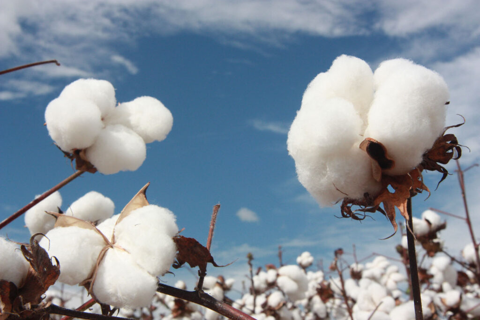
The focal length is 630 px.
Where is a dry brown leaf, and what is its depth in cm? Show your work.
Pixel: (192, 254)
Edges: (173, 240), (224, 266)
Span in pixels = sqrt((224 - 173)**2 + (266 - 240)**2) = 57 px
True span ~ 3.5 cm
Depth = focal length * true span / span in pixels = 630 * 3.5 / 57 = 38.7 cm
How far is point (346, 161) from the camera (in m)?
0.373
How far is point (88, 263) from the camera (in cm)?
38.7
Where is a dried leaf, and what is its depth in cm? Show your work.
Pixel: (38, 272)
Edges: (35, 303), (36, 234)
Span in pixels = sqrt((36 - 35)**2 + (303 - 234)**2) = 69 px
True span ~ 3.9 cm
Depth = focal length * true span / span in pixels = 630 * 3.9 / 69 = 35.6 cm
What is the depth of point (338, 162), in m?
0.373
